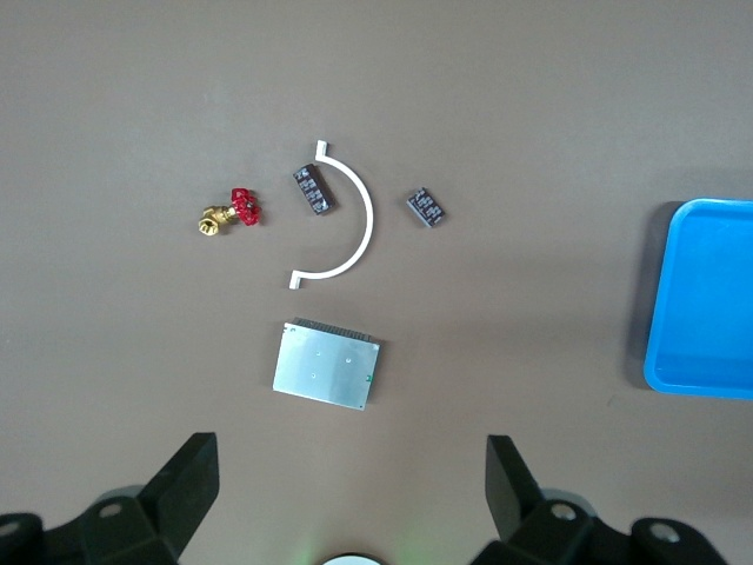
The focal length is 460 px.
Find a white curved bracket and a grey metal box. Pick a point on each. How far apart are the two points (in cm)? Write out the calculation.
White curved bracket: at (320, 158), depth ≈ 58.5 cm
Grey metal box: at (325, 361), depth ≈ 61.7 cm
Gap in the image plane ≈ 26.6 cm
Depth gap = 61.7 − 58.5 = 3.2 cm
Total distance = √(gap in the image plane² + depth gap²) = √(26.6² + 3.2²) = 26.8 cm
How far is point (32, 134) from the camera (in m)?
0.607
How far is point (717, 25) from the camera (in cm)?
56.4
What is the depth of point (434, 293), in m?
0.633
